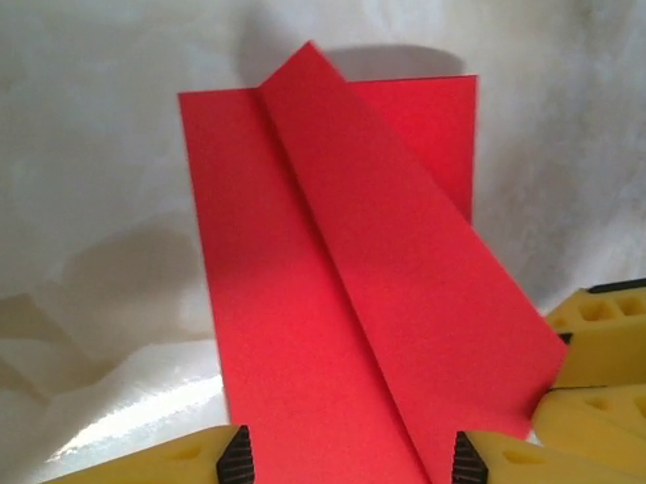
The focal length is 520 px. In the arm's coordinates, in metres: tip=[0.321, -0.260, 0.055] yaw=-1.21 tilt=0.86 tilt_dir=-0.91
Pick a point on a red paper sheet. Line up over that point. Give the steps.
Red paper sheet: at (338, 470)
Going straight down, the gripper lands at: (228, 386)
Gap right in the image ≈ 0.035 m
Gap up in the image ≈ -0.039 m
Image right, in the arm's axes = (cos(yaw), sin(yaw)) = (cos(-1.21), sin(-1.21)) = (0.353, -0.936)
Image up, in the arm's axes = (-sin(yaw), cos(yaw)) = (0.936, 0.353)
Move = gap right × image right + gap up × image up = 0.035 × (0.353, -0.936) + (-0.039) × (0.936, 0.353) = (-0.024, -0.047) m
Target = tip + move = (0.321, -0.260) + (-0.024, -0.047) = (0.297, -0.307) m
Distance to move = √((-0.024)² + (-0.047)²) = 0.053 m
Lined up to begin with (within 0.02 m)? 0.053 ≥ 0.02, so no
